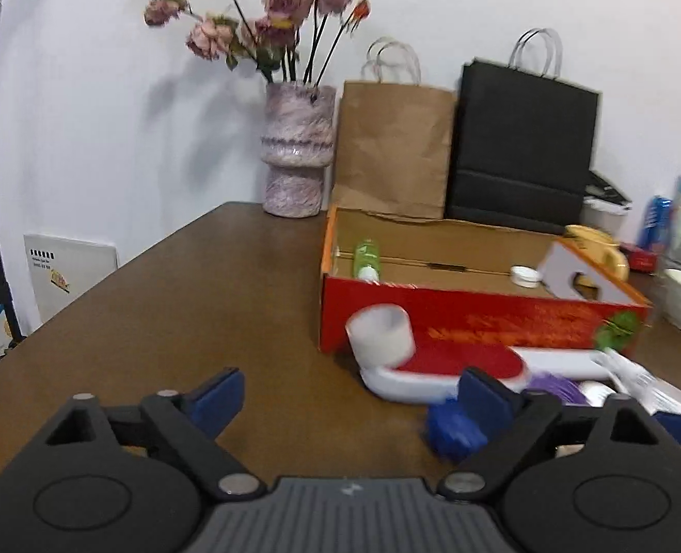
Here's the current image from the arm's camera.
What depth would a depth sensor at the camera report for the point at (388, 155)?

26 inches.

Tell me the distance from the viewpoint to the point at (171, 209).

33 inches.

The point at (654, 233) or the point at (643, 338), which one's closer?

The point at (643, 338).

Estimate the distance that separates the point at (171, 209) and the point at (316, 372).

27 inches.

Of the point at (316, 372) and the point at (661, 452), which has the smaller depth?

The point at (661, 452).

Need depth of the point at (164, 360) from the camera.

11 inches.

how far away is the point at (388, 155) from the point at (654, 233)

25 inches.

